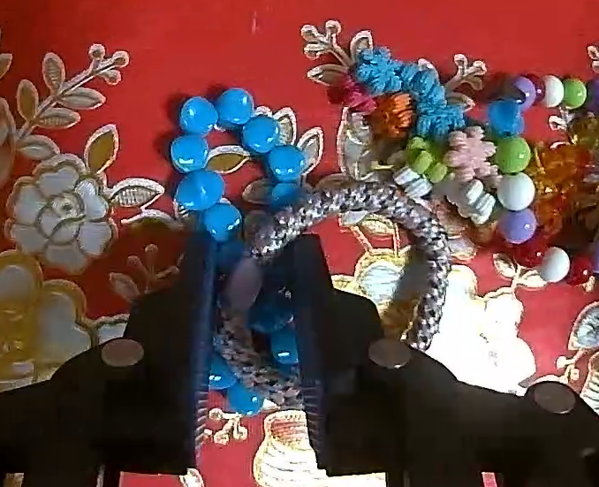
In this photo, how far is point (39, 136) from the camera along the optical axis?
123 mm

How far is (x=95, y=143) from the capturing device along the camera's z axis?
0.126 meters

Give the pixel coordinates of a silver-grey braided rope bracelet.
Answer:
(382, 222)

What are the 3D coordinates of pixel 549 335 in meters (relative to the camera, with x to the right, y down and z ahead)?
(0.075, 0.031, 0.152)

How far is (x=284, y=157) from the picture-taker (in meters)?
0.132

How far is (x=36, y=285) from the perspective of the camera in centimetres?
12.3

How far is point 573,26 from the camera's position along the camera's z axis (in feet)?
0.522

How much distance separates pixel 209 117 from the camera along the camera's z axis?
129 millimetres

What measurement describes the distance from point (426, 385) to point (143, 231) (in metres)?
0.079

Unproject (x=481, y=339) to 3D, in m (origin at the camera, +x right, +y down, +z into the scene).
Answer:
(0.051, 0.029, 0.147)

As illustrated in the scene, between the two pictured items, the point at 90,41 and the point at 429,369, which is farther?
the point at 90,41

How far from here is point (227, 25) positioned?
13.4cm

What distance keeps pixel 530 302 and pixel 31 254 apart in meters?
0.137

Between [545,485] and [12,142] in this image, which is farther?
[12,142]

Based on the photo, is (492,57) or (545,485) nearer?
(545,485)

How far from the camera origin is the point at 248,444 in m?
0.133

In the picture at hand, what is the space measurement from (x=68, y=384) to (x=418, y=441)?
51 millimetres

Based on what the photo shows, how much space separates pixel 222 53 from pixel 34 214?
2.50 inches
